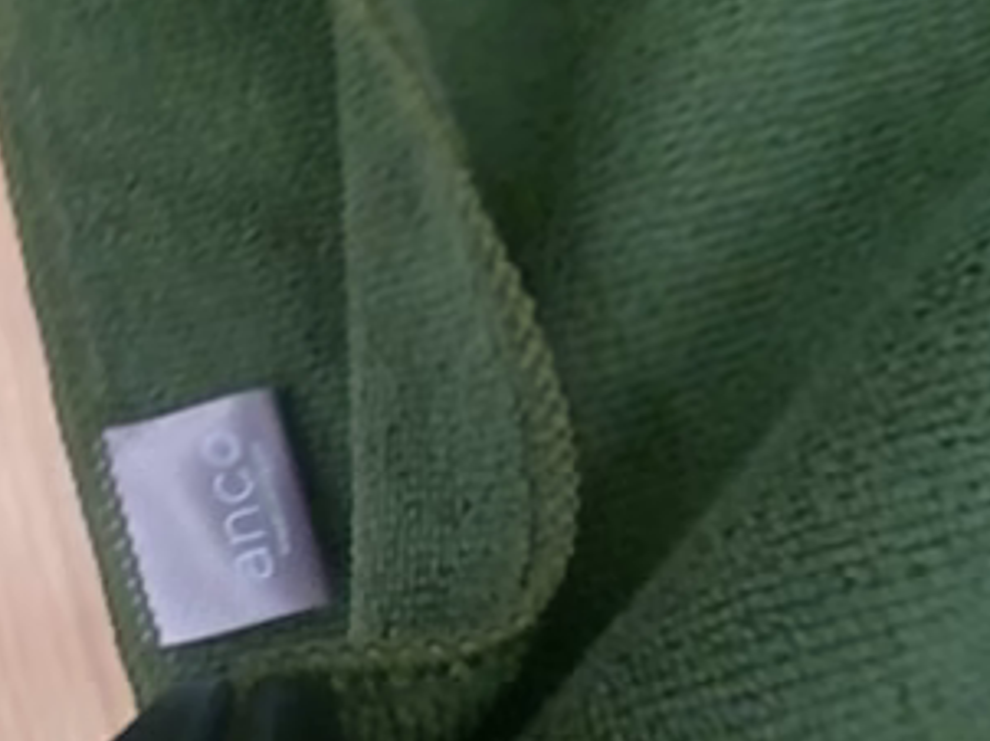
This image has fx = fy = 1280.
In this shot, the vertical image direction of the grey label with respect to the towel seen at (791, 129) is down.
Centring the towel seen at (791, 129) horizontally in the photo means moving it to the left.
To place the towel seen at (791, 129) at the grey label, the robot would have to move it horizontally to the left in the image.
